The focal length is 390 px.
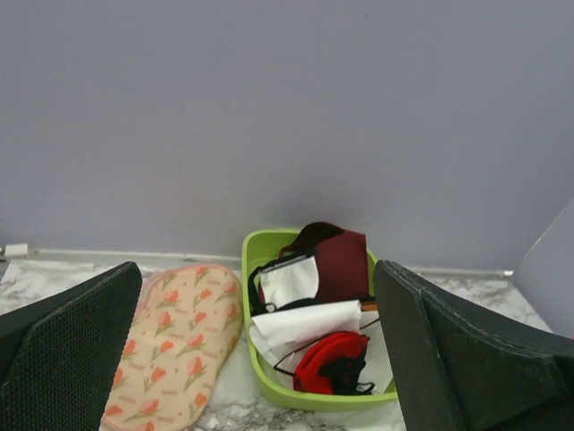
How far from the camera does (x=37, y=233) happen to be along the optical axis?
0.70 metres

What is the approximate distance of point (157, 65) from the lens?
0.56 metres

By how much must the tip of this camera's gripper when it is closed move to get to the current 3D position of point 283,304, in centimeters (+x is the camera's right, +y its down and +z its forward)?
(0.6, 13.3, 51.9)

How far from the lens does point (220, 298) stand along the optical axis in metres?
0.68

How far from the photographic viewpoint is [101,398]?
0.370 feet

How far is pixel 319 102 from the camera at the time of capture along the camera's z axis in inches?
25.41

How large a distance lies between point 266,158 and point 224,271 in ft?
0.72

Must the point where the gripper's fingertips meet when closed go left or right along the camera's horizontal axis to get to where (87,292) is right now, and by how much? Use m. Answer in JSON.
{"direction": "left", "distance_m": 0.044}

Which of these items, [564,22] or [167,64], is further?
[564,22]

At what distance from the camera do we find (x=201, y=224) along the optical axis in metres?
0.76

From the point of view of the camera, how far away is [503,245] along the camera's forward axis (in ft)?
3.17

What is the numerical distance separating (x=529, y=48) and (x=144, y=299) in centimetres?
76.0

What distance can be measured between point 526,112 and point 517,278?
0.48 m

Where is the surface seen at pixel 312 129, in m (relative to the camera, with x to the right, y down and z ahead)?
(0.044, -0.147, 0.673)

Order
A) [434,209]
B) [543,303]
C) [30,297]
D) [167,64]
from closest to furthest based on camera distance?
1. [167,64]
2. [30,297]
3. [434,209]
4. [543,303]

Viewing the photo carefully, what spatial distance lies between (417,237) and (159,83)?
0.63m

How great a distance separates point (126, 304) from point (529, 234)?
3.441 feet

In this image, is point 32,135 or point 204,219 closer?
point 32,135

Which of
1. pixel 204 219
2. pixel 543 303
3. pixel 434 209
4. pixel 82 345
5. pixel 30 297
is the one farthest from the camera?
pixel 543 303

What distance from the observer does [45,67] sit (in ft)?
1.75

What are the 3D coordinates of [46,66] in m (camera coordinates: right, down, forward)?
(-0.339, -0.209, 0.535)

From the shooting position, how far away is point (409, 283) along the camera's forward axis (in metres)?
0.12

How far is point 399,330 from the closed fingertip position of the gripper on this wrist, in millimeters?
56

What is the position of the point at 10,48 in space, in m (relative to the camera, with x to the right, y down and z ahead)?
(-0.375, -0.226, 0.513)

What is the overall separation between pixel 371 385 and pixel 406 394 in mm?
542

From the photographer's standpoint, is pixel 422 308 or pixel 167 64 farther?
pixel 167 64

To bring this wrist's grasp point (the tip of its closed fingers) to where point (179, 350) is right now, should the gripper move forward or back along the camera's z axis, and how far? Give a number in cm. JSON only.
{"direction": "forward", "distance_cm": 43.3}
